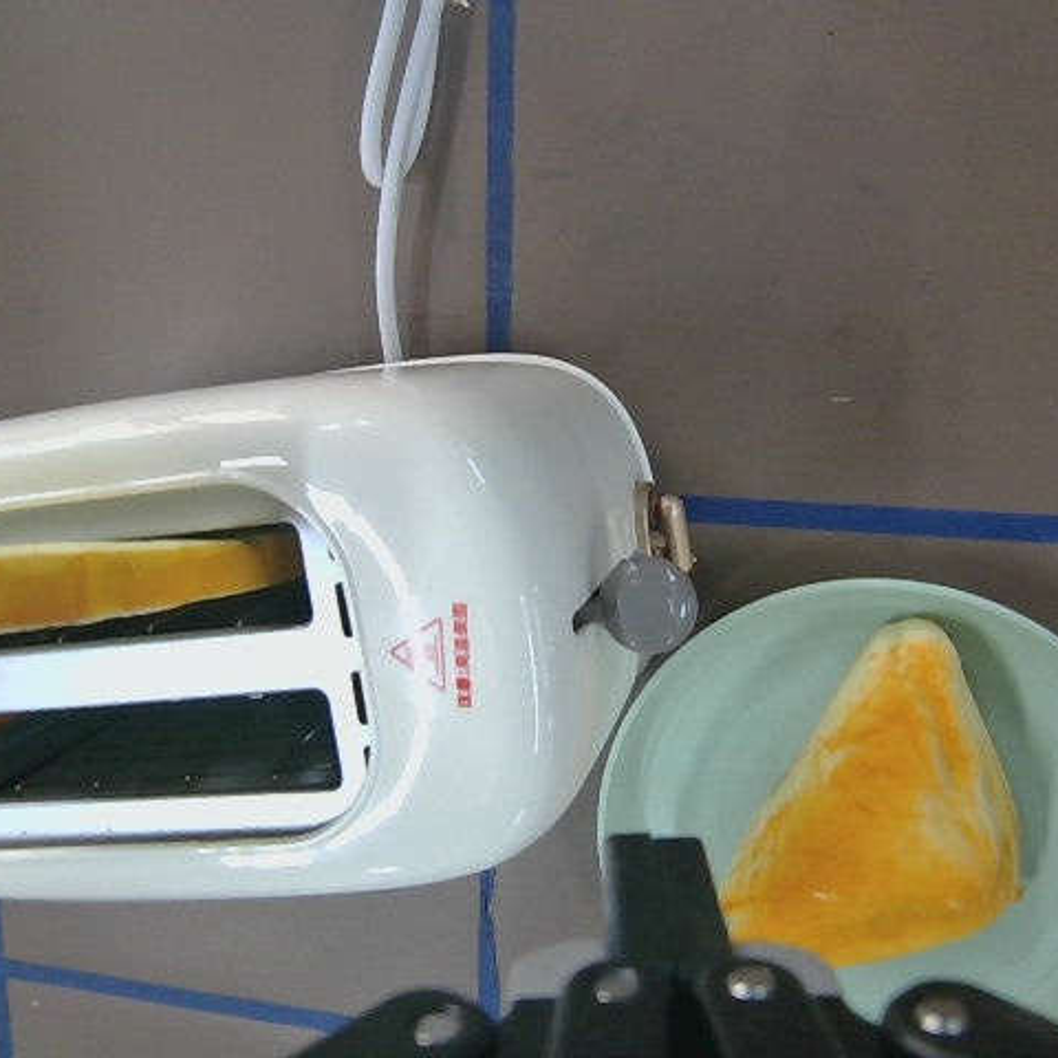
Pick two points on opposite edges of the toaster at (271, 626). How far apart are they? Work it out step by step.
True span ~ 12.8 cm
Edge pixels: (260, 381), (285, 894)
Apparent span = sqrt((285 - 260)**2 + (894 - 381)**2) = 514 px
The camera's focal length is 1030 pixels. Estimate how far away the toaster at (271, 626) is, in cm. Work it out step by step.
Depth = focal length * true span / apparent span = 1030 * 12.8 / 514 = 25.6 cm
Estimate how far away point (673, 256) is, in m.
0.37
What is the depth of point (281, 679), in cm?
25.1
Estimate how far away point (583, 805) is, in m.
0.41
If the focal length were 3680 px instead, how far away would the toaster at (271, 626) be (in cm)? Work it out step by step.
Depth = focal length * true span / apparent span = 3680 * 12.8 / 514 = 91.6 cm
